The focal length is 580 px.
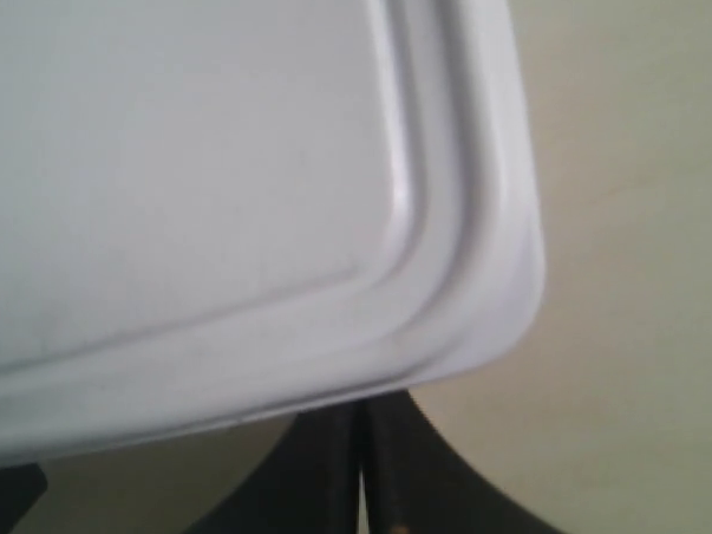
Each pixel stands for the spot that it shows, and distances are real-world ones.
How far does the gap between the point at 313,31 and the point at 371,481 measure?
115 millimetres

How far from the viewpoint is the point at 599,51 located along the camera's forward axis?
0.129 meters

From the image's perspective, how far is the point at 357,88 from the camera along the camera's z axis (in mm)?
149

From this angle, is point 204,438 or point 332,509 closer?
point 332,509

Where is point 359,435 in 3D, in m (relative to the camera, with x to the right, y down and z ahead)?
(0.001, 0.028, 0.099)

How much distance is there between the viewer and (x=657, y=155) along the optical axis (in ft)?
0.409

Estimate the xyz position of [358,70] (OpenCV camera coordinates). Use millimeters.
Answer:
(1, -51, 150)

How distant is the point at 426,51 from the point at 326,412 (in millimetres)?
97

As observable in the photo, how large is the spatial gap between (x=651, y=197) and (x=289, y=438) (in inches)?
3.60

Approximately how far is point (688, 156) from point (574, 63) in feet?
0.104

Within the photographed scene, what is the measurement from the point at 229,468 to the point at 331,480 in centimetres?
9.1

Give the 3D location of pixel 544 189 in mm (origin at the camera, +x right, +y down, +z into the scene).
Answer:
(43, -18, 134)

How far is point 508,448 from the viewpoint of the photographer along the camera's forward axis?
0.136 m

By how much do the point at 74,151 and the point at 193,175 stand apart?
3.7 cm

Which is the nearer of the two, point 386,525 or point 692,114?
point 386,525

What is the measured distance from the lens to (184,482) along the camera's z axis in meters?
0.161

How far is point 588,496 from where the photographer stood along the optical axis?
0.129 meters

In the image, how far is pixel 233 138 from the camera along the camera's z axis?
0.154 metres

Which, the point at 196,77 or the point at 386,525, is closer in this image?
the point at 386,525

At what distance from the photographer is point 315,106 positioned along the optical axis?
0.150 metres

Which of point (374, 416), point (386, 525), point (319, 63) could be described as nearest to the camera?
point (386, 525)

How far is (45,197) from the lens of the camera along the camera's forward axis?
164 millimetres

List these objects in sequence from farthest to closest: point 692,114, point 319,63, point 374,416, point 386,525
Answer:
point 319,63 → point 692,114 → point 374,416 → point 386,525
